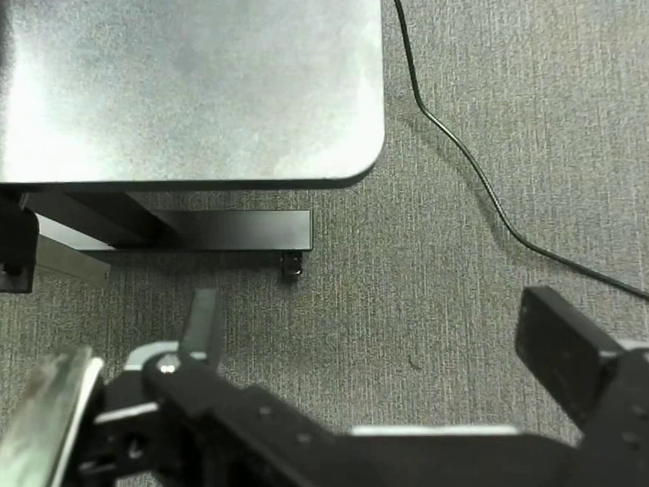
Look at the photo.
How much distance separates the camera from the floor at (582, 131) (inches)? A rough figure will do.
roughly 44 inches
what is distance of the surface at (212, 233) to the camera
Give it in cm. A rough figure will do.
roughly 100 centimeters
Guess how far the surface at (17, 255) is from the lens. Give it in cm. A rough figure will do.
roughly 26 centimeters
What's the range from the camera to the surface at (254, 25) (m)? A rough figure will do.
roughly 0.23 meters
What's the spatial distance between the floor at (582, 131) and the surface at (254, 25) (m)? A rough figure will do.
roughly 1.03 meters
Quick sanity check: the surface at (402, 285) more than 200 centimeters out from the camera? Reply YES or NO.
NO
